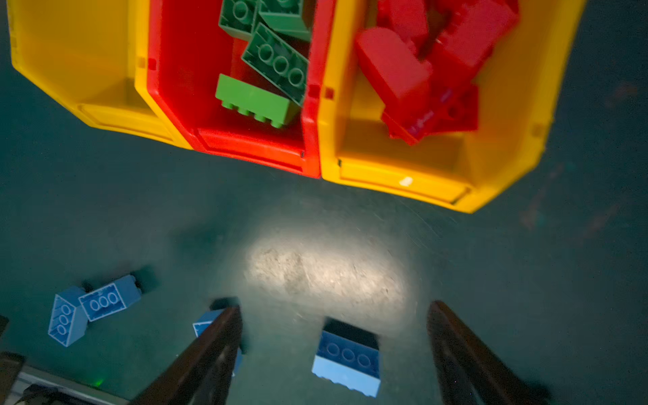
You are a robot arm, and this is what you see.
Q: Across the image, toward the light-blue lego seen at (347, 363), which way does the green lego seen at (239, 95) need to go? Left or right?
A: right
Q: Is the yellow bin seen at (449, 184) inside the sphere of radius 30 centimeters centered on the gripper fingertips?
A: yes
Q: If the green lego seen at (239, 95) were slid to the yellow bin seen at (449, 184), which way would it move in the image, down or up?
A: down
